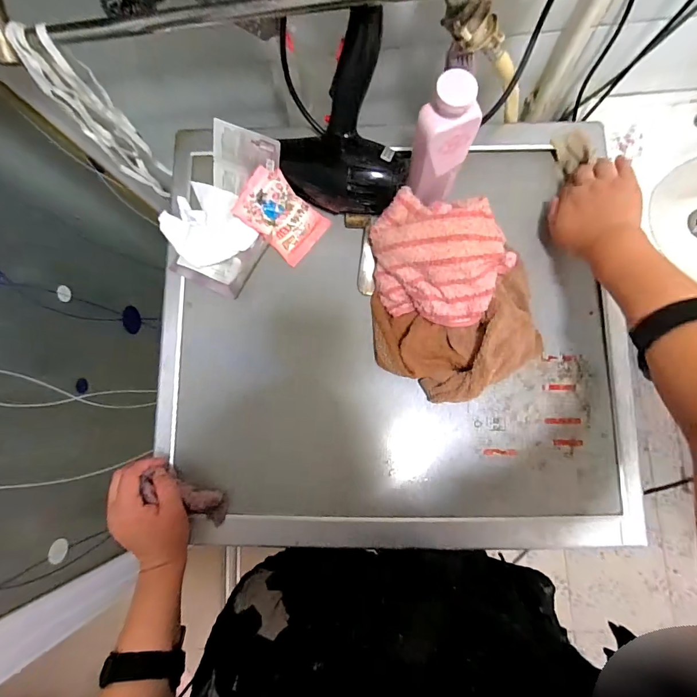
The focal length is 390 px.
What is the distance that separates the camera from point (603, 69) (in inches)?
23.04

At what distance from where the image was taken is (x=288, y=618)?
40.4 centimetres

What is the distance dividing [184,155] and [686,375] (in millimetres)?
619

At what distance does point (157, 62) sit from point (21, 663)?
88.8 centimetres

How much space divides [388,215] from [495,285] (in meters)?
0.148

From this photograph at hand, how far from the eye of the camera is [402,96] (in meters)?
0.600

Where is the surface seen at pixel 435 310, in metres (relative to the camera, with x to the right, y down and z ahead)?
(0.100, -0.044, 0.450)

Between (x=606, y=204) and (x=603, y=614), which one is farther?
(x=603, y=614)

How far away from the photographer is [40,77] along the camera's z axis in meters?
0.386

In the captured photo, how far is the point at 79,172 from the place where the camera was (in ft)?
2.196

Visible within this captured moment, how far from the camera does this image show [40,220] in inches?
24.04

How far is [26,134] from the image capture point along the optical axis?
575mm

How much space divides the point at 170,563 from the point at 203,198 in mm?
440

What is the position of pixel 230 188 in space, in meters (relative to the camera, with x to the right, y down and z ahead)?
(-0.156, -0.212, 0.518)

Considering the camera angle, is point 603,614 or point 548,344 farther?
point 603,614

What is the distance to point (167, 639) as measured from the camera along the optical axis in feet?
1.270

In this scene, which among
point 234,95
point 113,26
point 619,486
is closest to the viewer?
point 113,26

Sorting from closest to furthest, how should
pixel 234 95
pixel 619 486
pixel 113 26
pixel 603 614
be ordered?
pixel 113 26 → pixel 619 486 → pixel 234 95 → pixel 603 614

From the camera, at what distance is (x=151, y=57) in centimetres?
57.6

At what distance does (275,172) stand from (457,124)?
220 millimetres

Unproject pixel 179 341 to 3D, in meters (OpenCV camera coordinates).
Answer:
(-0.218, -0.008, 0.501)

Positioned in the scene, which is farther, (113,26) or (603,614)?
(603,614)

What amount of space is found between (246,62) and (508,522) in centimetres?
76.9
